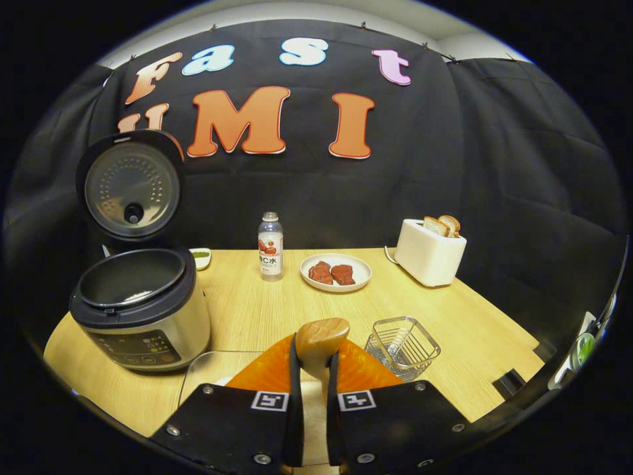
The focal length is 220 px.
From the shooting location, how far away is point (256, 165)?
68.4 centimetres

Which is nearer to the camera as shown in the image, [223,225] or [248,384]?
[248,384]

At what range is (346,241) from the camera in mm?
842

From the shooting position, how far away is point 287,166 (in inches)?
27.67

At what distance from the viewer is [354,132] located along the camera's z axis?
2.250ft

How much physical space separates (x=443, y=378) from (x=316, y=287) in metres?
0.388

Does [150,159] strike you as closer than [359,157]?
Yes

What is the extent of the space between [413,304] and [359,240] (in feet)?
1.441

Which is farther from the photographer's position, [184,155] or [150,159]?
[184,155]

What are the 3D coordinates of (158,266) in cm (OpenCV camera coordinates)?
(-31.2, 6.2, 32.8)

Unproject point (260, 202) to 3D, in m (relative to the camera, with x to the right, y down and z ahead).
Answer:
(-0.203, -0.145, 0.736)

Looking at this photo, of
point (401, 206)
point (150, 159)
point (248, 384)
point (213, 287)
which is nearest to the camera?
point (248, 384)

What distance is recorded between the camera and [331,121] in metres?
0.660

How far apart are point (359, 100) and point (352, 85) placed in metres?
0.085

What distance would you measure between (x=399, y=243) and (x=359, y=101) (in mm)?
621

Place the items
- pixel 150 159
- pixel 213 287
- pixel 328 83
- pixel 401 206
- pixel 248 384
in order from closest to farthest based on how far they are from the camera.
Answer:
1. pixel 248 384
2. pixel 150 159
3. pixel 213 287
4. pixel 328 83
5. pixel 401 206

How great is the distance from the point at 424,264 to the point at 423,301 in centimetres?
11.6

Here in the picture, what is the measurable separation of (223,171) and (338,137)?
436mm

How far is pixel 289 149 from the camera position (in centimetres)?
68.0

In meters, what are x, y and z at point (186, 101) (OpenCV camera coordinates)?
(-0.490, -0.595, 0.522)

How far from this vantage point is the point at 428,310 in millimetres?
418

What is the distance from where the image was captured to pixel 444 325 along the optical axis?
356 millimetres

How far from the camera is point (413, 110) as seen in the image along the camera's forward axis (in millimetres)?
663
